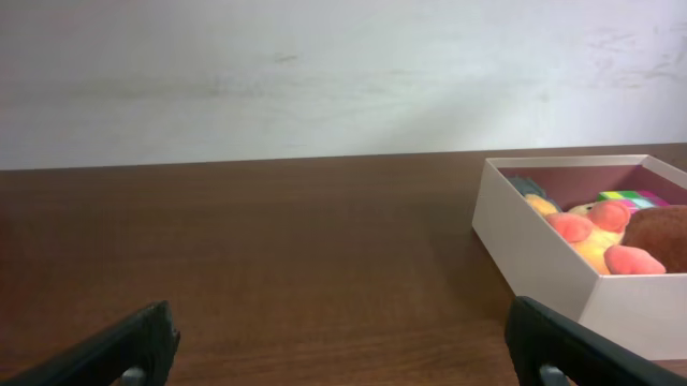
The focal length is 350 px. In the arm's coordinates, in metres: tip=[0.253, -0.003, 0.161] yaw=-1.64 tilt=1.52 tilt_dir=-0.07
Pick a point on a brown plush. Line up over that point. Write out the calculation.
Brown plush: at (657, 226)
Where the gripper would land: below the picture
Error right in the picture ≈ 0.266 m
Error up in the picture ≈ 0.178 m
Picture right, in the arm's axes = (cos(yaw), sin(yaw)) = (cos(-1.64), sin(-1.64)) = (-0.069, -0.998)
Picture up, in the arm's axes = (-sin(yaw), cos(yaw)) = (0.998, -0.069)
Move = error right × picture right + error up × picture up = 0.266 × (-0.069, -0.998) + 0.178 × (0.998, -0.069) = (0.159, -0.278) m
Goal = tip + move = (0.253, -0.003) + (0.159, -0.278) = (0.412, -0.281) m
Length of the move = √(0.159² + (-0.278)²) = 0.320 m
Lined up to begin with (within 0.02 m)? 0.320 ≥ 0.02, so no
